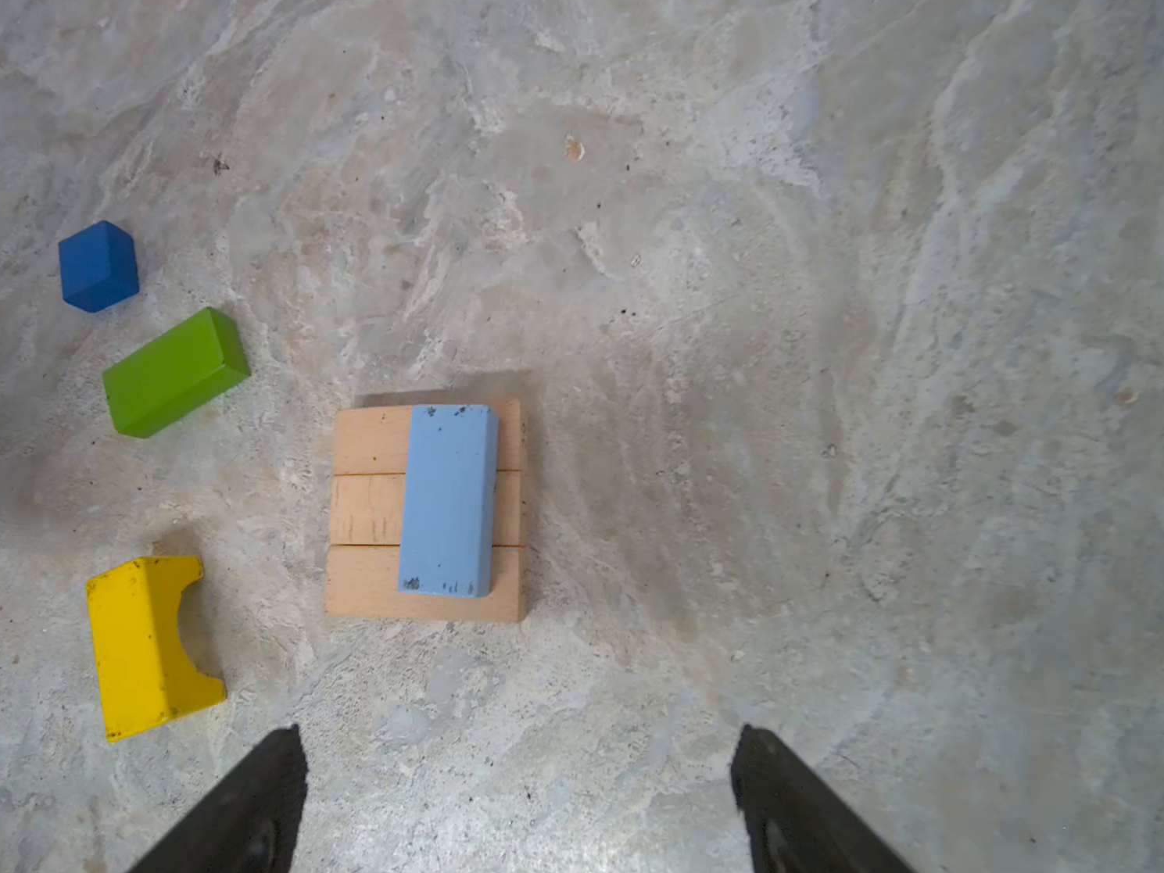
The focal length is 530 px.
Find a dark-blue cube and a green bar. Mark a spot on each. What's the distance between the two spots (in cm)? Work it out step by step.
Dark-blue cube: at (98, 255), depth ≈ 24.9 cm
Green bar: at (186, 366), depth ≈ 22.8 cm
Offset across the image ≈ 7.6 cm
Depth offset = 24.9 - 22.8 = 2.1 cm
Straight-line distance = √(offset across the image² + depth offset²) = √(7.6² + 2.1²) = 7.9 cm
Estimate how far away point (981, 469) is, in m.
0.169
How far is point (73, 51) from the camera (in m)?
0.297
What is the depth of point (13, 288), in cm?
27.9
